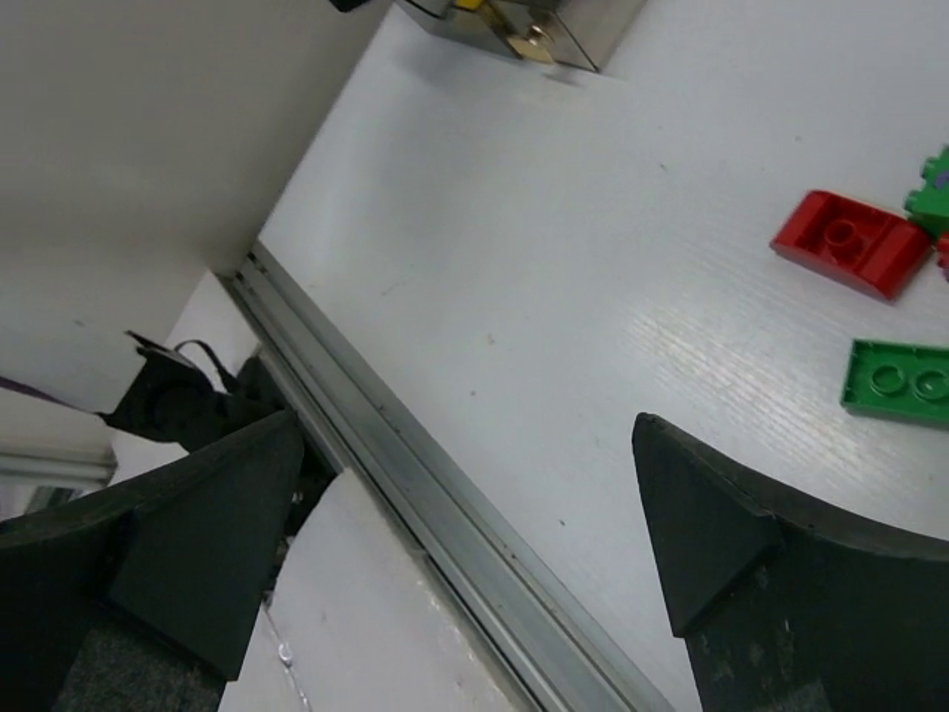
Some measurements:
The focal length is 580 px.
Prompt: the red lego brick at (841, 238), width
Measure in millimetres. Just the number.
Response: 35

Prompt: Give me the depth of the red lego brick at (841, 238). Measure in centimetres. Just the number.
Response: 27.7

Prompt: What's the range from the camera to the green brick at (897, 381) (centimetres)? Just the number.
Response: 25.3

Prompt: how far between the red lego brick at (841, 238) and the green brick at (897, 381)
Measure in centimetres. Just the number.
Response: 7.3

